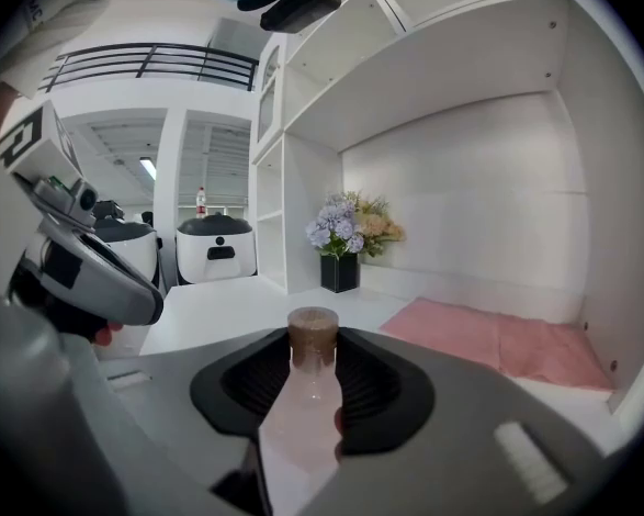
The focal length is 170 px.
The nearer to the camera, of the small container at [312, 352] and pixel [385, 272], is the small container at [312, 352].
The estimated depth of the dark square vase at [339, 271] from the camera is 479 mm.
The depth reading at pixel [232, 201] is 4508 mm.
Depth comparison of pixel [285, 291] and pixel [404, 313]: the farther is pixel [285, 291].
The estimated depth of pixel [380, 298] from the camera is 432 mm.
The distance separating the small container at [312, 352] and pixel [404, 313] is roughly 292 mm.
